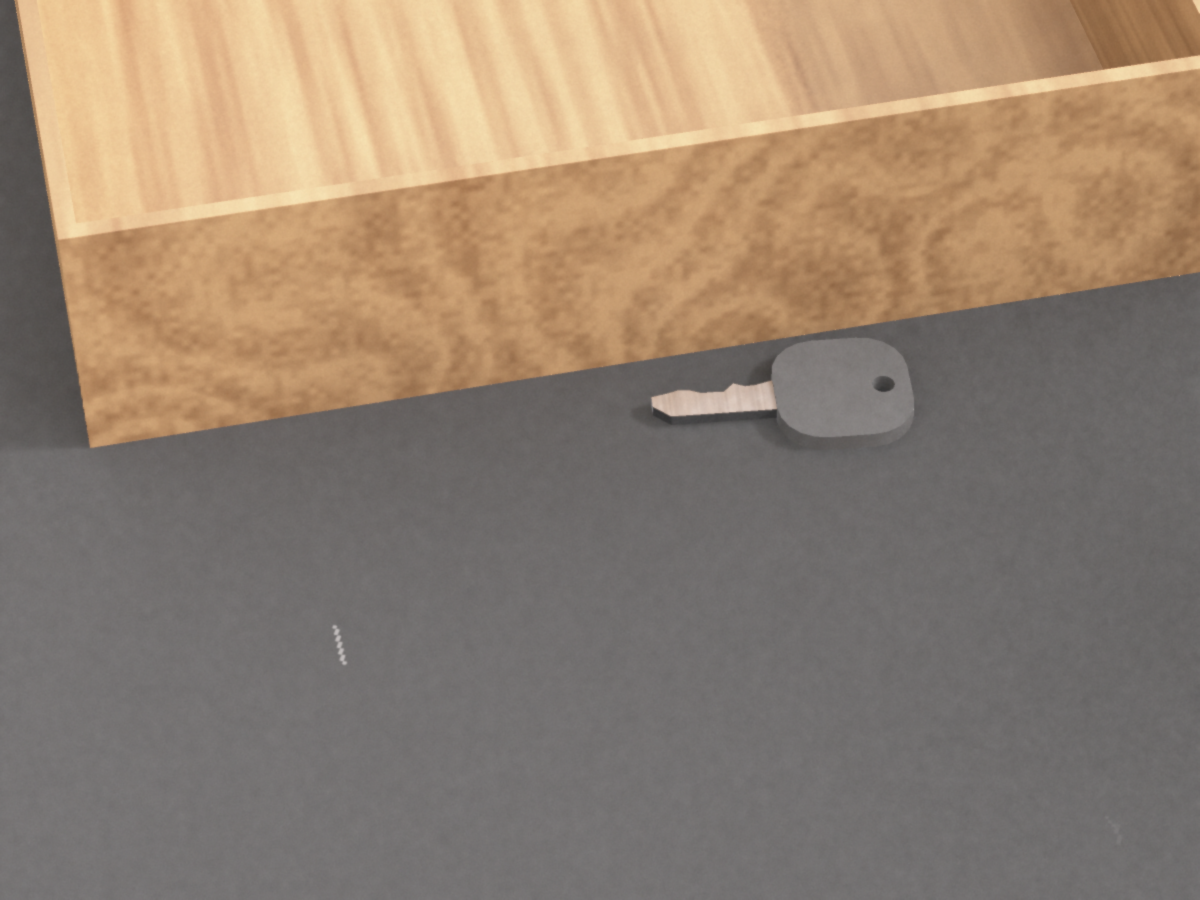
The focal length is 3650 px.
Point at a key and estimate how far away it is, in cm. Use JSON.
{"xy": [814, 396], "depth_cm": 63.8}
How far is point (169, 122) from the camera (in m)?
0.69
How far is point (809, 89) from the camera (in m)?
0.70
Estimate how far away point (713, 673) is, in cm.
59.8
